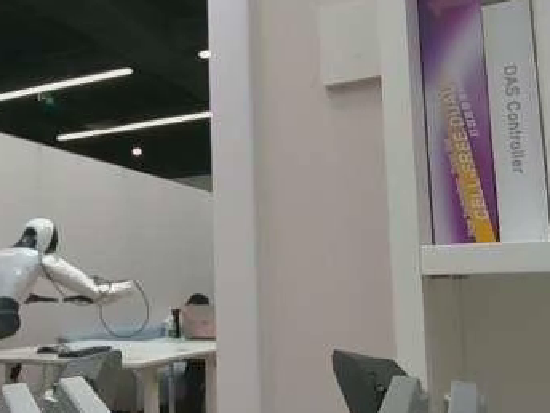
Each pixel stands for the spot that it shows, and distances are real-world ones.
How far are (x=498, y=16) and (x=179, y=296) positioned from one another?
16.390ft

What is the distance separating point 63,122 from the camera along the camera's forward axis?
6881 millimetres

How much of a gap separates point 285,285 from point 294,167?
129 millimetres

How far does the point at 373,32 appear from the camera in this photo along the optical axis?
680mm

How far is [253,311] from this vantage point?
0.69 metres

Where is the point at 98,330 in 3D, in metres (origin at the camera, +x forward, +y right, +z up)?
(4.272, -1.238, -0.866)

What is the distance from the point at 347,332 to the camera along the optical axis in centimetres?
66.1

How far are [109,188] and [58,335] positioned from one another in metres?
1.27

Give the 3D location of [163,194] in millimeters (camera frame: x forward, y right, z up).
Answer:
(5337, -962, 103)

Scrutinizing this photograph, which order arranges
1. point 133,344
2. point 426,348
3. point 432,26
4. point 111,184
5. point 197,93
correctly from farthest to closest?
point 197,93, point 111,184, point 133,344, point 432,26, point 426,348

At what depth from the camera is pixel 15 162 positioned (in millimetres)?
4035

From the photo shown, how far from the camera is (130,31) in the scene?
5378 mm

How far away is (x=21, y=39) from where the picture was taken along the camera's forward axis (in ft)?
20.20

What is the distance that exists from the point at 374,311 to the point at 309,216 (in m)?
0.12

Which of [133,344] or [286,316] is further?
[133,344]

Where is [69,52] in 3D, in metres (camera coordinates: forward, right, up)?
(6.372, -2.138, 1.605)

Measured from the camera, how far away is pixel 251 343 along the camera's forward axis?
26.82 inches

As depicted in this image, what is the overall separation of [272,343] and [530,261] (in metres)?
0.36

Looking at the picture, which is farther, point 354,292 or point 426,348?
point 354,292

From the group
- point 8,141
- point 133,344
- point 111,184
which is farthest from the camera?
point 111,184

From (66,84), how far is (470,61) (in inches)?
251.56

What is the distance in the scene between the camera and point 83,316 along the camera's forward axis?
4222 millimetres
